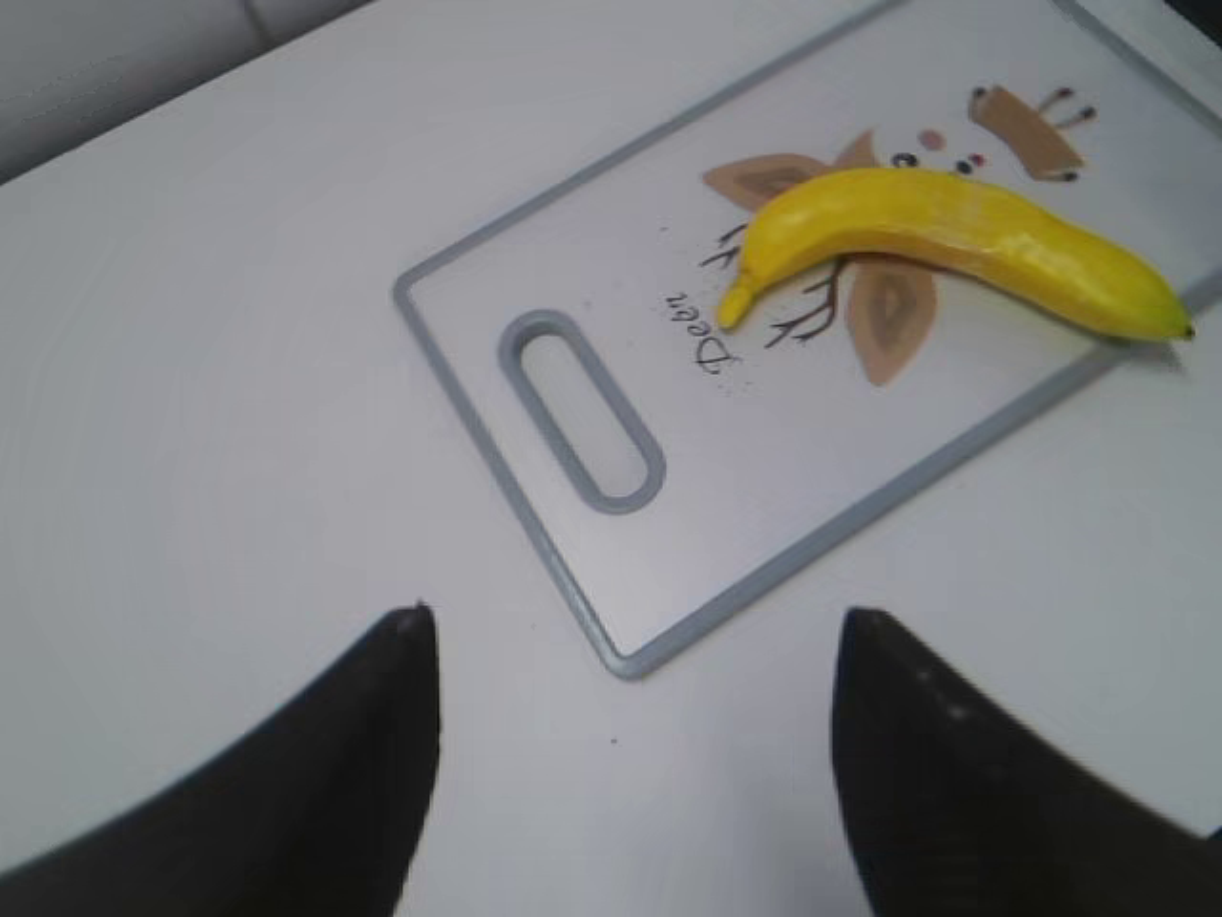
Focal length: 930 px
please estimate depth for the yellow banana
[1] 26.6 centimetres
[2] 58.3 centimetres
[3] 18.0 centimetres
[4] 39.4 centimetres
[4] 39.4 centimetres
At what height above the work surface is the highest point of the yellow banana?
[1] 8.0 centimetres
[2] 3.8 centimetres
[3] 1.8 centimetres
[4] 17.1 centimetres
[2] 3.8 centimetres
